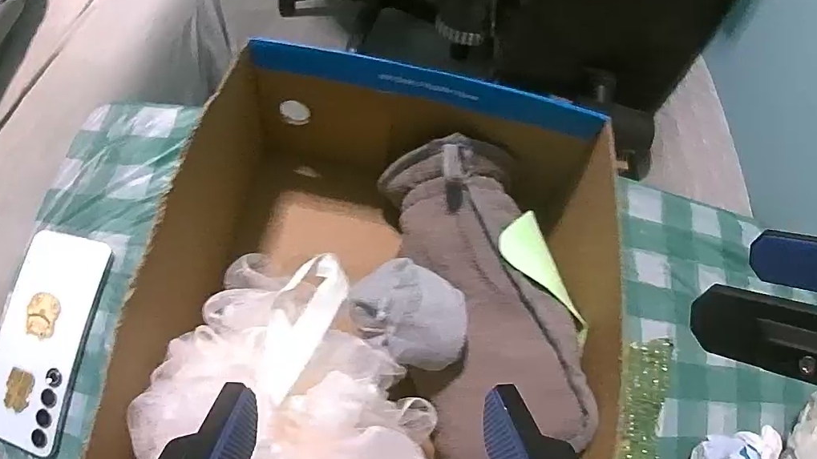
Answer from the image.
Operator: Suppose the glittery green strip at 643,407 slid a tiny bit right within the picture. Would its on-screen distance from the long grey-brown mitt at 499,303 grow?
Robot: yes
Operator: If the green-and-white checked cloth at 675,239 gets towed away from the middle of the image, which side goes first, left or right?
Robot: right
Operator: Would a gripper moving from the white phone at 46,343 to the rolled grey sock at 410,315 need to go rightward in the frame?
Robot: yes
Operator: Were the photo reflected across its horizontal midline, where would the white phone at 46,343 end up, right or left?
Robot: left
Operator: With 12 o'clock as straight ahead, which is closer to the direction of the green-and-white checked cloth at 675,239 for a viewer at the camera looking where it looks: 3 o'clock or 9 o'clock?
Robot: 3 o'clock
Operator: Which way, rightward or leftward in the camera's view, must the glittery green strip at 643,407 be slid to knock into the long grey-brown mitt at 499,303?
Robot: leftward
